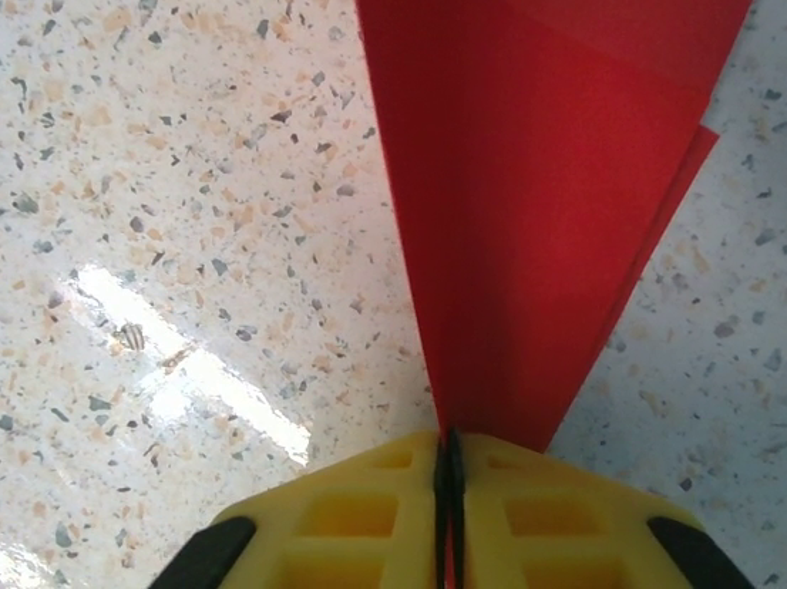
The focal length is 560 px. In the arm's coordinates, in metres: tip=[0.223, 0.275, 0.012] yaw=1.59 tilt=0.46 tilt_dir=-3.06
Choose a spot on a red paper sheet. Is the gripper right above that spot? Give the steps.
Red paper sheet: pixel (550, 41)
Going straight down, the gripper lands at: (449, 452)
Error right in the image ≈ 0.018 m
Error up in the image ≈ 0.070 m
Image right, in the arm's axes = (cos(yaw), sin(yaw)) = (cos(1.59), sin(1.59)) = (-0.019, 1.000)
Image up, in the arm's axes = (-sin(yaw), cos(yaw)) = (-1.000, -0.019)
Move = error right × image right + error up × image up = 0.018 × (-0.019, 1.000) + 0.070 × (-1.000, -0.019) = (-0.070, 0.017) m
Goal = tip + move = (0.223, 0.275) + (-0.070, 0.017) = (0.153, 0.292) m
Distance to move = √((-0.070)² + 0.017²) = 0.072 m
Lined up (within 0.02 m)? 0.072 ≥ 0.02, so no
